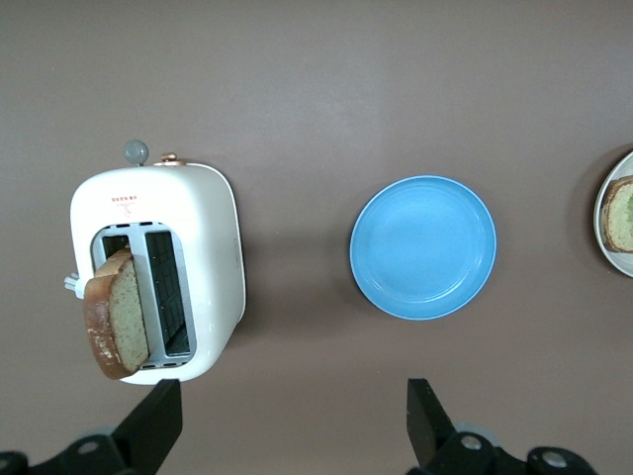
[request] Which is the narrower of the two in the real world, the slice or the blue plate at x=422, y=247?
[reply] The slice.
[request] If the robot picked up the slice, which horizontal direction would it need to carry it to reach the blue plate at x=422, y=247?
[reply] Right.
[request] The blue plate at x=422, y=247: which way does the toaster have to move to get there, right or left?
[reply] Right.
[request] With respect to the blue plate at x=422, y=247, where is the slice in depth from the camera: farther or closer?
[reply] Closer.
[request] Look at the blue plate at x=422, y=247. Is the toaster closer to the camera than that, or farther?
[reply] Closer.
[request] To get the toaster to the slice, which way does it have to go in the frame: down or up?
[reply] Down.
